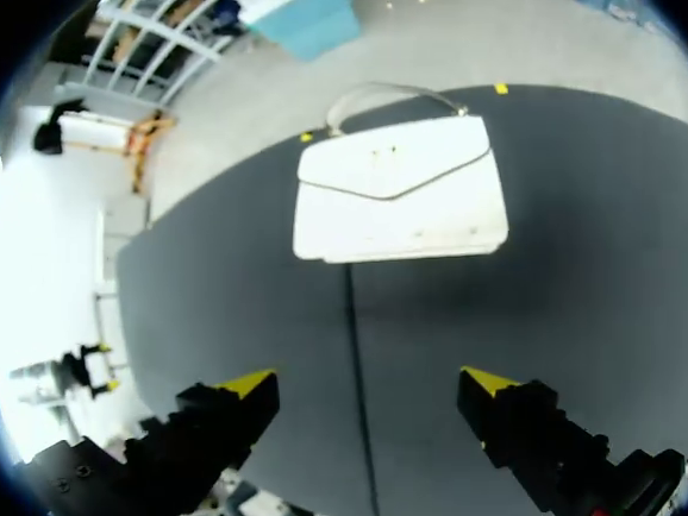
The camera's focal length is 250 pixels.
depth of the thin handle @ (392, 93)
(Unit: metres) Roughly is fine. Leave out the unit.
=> 0.28
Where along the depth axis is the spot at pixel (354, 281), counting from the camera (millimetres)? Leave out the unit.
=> 292
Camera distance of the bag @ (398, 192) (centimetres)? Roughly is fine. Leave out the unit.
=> 21
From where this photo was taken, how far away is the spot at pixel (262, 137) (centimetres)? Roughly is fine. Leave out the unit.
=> 141
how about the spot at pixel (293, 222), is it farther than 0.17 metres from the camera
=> yes
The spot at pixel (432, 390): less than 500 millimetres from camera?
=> yes
